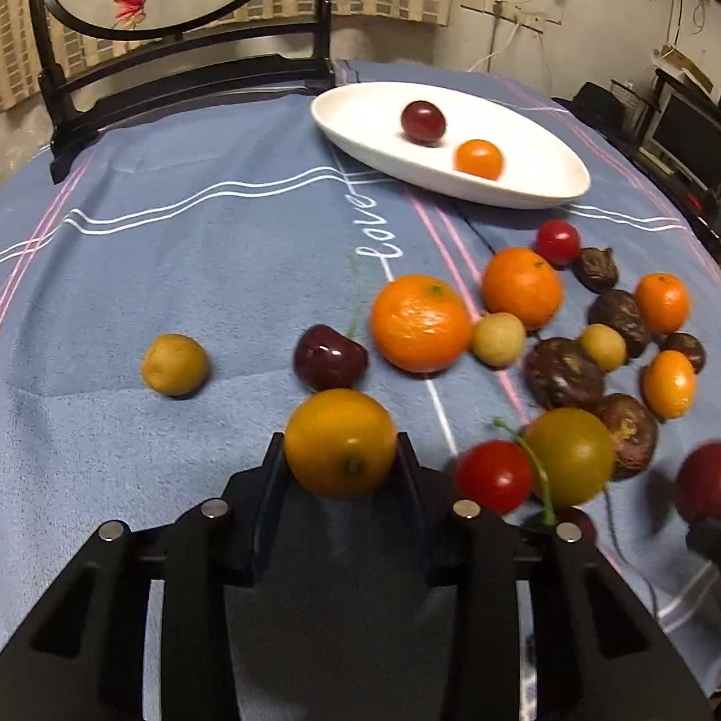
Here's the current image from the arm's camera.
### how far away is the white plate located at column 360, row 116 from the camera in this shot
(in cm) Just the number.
28.2

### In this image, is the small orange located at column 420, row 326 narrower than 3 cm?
No

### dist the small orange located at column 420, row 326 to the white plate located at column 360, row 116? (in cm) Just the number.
27.1

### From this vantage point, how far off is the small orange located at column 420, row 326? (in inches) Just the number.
5.1

